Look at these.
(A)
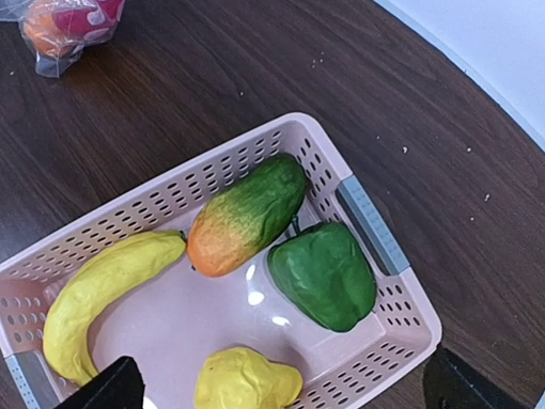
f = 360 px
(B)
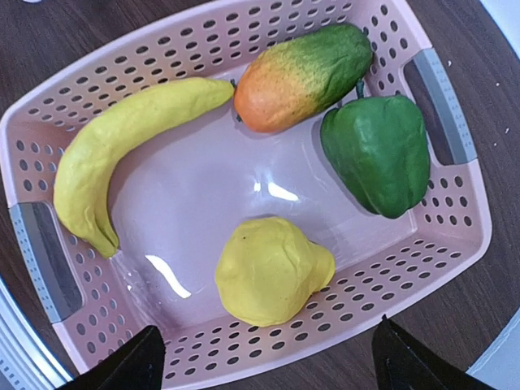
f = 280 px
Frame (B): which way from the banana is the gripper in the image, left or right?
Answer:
right
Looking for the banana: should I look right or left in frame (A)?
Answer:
left
